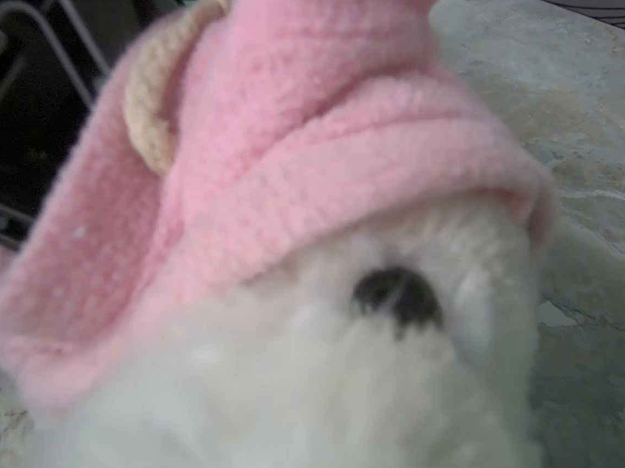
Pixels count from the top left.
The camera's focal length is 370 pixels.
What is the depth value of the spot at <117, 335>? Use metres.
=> 0.070
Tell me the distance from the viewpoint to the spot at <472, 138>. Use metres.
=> 0.058
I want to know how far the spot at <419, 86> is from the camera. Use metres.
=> 0.061
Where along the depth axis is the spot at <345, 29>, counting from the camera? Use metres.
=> 0.060
